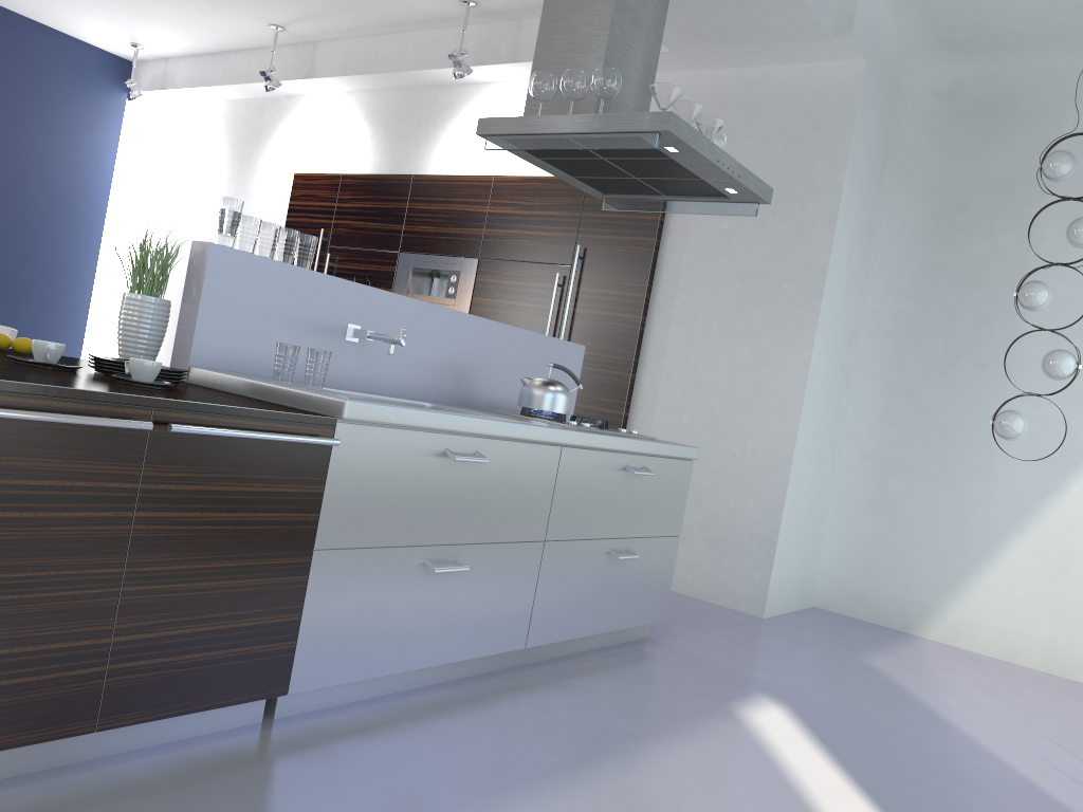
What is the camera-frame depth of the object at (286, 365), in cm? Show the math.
Edges: (288, 343), (281, 382)
Actual size across the line of sight: about 11.9 cm
Apparent size = sqrt((288 - 281)^2 + (382 - 343)^2) = 40 px
Focal length: about 940 px
Depth = focal length * actual size / apparent size = 940 * 11.9 / 40 = 279.6 cm
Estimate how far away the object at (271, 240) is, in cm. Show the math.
Edges: (273, 222), (266, 257)
Actual size across the line of sight: about 12.0 cm
Apparent size = sqrt((273 - 266)^2 + (257 - 222)^2) = 36 px
Depth = focal length * actual size / apparent size = 940 * 12.0 / 36 = 313.3 cm
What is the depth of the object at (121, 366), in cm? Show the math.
Edges: (88, 363), (188, 375)
Actual size across the line of sight: about 28.4 cm
Apparent size = sqrt((188 - 88)^2 + (375 - 363)^2) = 101 px
Depth = focal length * actual size / apparent size = 940 * 28.4 / 101 = 264.3 cm
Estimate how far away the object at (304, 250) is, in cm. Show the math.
Edges: (308, 234), (302, 267)
Actual size across the line of sight: about 11.9 cm
Apparent size = sqrt((308 - 302)^2 + (267 - 234)^2) = 34 px
Depth = focal length * actual size / apparent size = 940 * 11.9 / 34 = 329.0 cm
